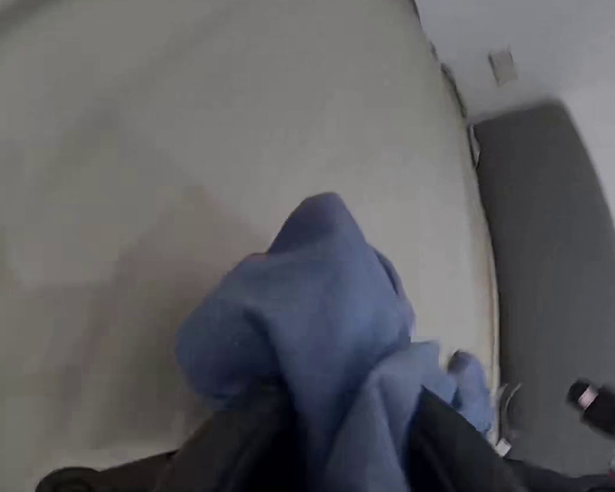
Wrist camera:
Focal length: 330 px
Q1. depth of point column 529, row 374
Use centimeters. Round it.
A1. Approx. 85 cm

Q2. What's the depth to point column 150, row 59? Use centimeters. Round it.
A2. Approx. 13 cm

Q3. Measure how far point column 582, row 46 and point column 561, row 347 are from each other. Use centimeters. Round it.
A3. Approx. 120 cm

Q4. What distance separates point column 241, row 447 from the camera? Use centimeters. Round it.
A4. Approx. 7 cm

Q5. Tell me which of point column 379, row 48 and point column 582, row 46 sits nearer to the lens.
A5. Point column 379, row 48

